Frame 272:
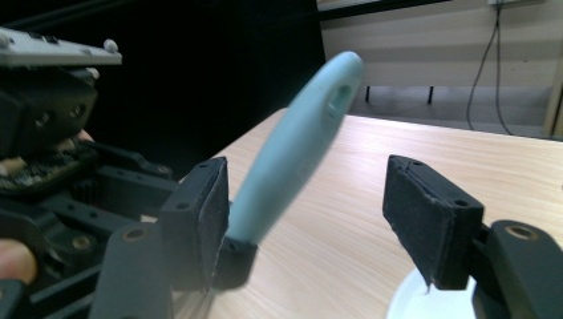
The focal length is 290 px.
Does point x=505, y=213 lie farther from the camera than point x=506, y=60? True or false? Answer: false
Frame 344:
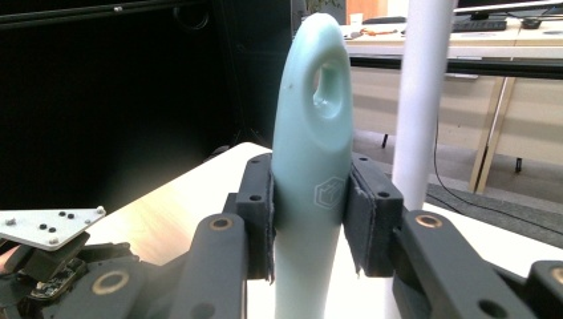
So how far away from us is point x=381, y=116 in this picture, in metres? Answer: 1.530 metres
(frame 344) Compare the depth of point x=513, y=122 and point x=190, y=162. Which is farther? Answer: point x=190, y=162
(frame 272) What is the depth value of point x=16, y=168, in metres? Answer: 0.126 metres
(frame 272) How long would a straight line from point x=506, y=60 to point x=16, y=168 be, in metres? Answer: 1.497 metres
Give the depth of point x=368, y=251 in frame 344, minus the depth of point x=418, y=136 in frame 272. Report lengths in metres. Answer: -0.385 metres
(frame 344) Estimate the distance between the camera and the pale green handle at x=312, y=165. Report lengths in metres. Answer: 0.084 metres
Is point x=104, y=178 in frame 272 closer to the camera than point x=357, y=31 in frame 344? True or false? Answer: true
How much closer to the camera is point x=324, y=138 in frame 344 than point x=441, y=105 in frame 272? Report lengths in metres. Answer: 1.578 metres
